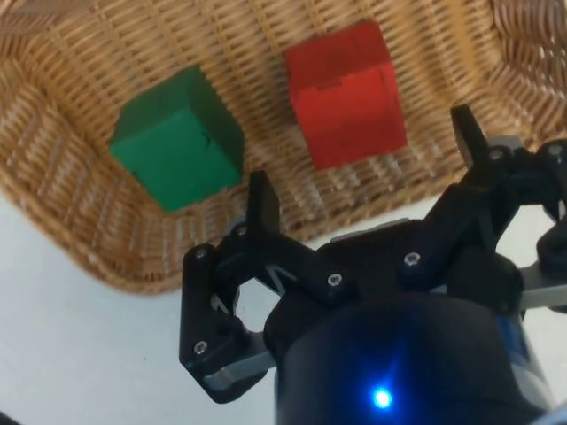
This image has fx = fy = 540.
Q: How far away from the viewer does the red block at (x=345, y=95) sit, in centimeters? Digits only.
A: 25.5
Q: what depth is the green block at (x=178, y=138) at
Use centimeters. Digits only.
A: 26.5
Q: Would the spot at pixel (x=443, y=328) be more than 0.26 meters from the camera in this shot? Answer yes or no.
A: no
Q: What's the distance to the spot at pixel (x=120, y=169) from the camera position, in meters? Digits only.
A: 0.339
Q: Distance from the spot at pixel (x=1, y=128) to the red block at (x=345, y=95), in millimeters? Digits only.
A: 176
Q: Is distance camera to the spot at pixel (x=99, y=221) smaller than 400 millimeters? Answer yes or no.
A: yes
